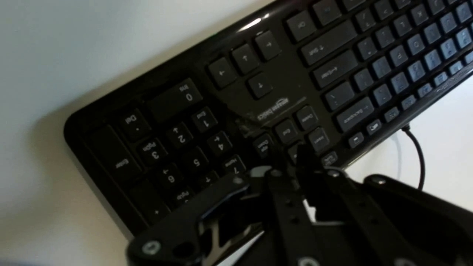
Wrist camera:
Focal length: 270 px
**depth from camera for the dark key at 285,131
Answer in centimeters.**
19.4

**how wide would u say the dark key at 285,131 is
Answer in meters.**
0.015

